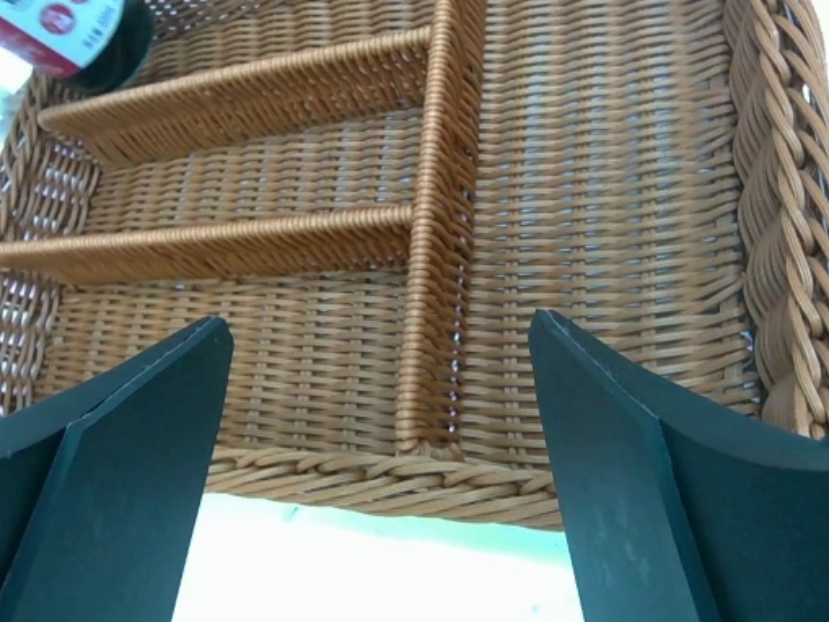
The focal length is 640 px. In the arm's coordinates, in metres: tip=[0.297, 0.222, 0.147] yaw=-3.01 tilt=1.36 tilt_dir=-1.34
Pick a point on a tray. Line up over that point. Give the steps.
Tray: pixel (805, 256)
Where the gripper would land: (519, 420)
Gap right in the picture ≈ 0.101 m
Gap up in the picture ≈ 0.028 m
Picture right, in the arm's axes = (cos(yaw), sin(yaw)) = (cos(-3.01), sin(-3.01)) = (-0.991, -0.131)
Picture up, in the arm's axes = (-sin(yaw), cos(yaw)) = (0.131, -0.991)
Move = gap right · picture right + gap up · picture up = 0.101 · (-0.991, -0.131) + 0.028 · (0.131, -0.991) = (-0.096, -0.041) m
Target = tip + move = (0.297, 0.222) + (-0.096, -0.041) = (0.201, 0.181) m
Distance to move = √((-0.096)² + (-0.041)²) = 0.104 m
Lined up to begin with (within 0.02 m)? 0.104 ≥ 0.02, so no
